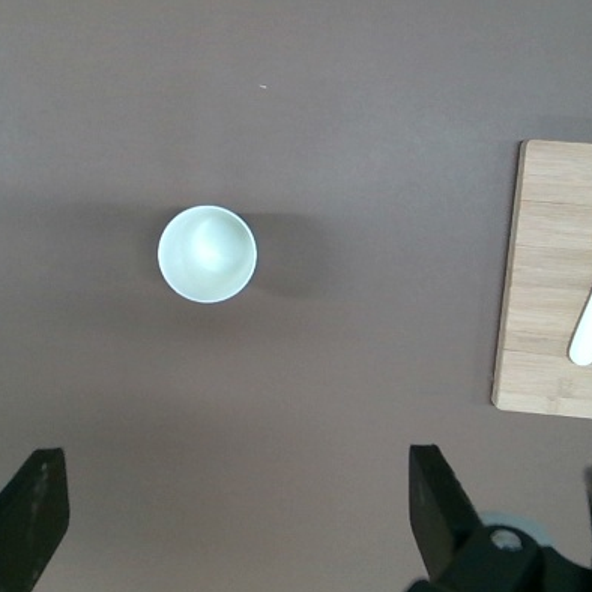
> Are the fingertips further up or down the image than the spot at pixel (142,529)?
up
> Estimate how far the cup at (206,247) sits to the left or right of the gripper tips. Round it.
left 5 centimetres
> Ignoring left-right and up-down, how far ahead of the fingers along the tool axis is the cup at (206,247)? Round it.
38 centimetres
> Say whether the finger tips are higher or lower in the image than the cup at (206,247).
lower
